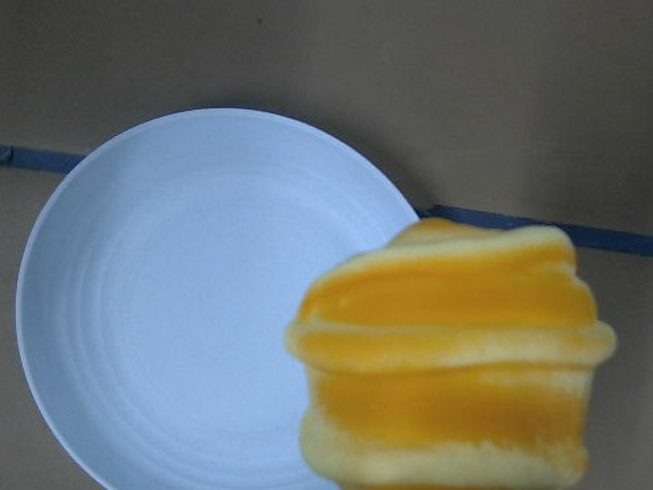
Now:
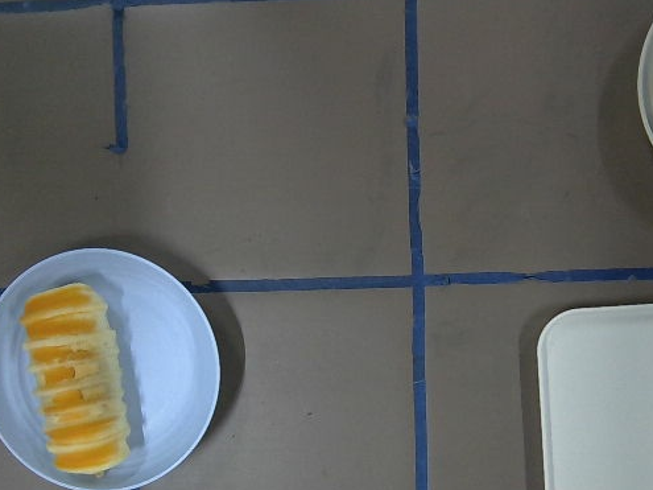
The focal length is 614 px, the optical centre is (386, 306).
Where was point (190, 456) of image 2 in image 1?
hidden
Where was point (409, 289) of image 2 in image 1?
out of view
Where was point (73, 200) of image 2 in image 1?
[217, 17]
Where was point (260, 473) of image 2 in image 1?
out of view
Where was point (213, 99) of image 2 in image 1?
out of view
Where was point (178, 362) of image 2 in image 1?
hidden
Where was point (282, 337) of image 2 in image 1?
hidden
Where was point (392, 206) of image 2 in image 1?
out of view
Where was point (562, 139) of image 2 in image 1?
out of view
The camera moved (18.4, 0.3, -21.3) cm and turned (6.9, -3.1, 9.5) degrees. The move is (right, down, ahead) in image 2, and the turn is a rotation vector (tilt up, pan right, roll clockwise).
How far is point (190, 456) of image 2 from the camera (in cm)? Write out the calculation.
Same point in image 1: hidden, so can't triangulate
Depth by eye ≈ 52.6 cm
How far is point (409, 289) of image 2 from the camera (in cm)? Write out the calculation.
Same point in image 1: out of view, so can't triangulate
Depth by eye ≈ 51.1 cm
